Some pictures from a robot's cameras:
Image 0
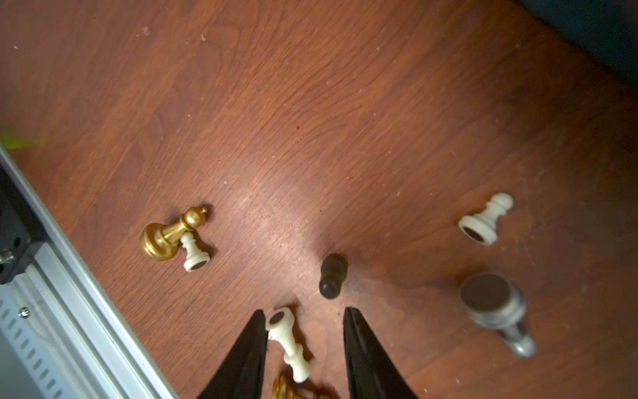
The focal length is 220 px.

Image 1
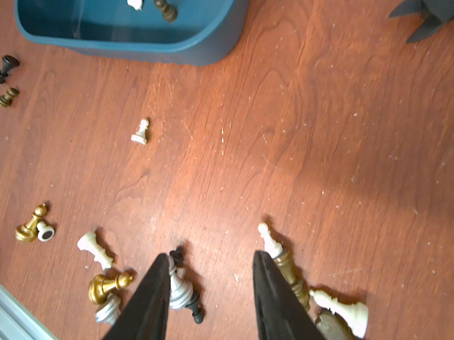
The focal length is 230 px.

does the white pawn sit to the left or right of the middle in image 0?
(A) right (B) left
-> A
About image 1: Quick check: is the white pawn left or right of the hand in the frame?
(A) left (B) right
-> A
